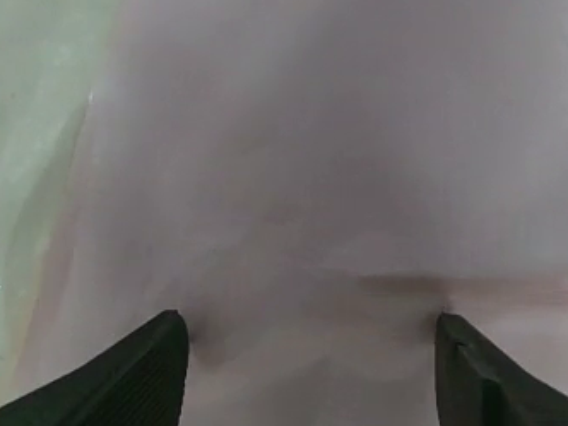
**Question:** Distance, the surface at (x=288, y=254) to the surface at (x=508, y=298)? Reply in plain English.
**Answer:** My estimate is 1.9 inches.

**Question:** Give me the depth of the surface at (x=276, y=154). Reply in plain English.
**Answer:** About 6.0 inches.

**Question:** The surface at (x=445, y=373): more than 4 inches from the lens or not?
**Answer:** Yes.

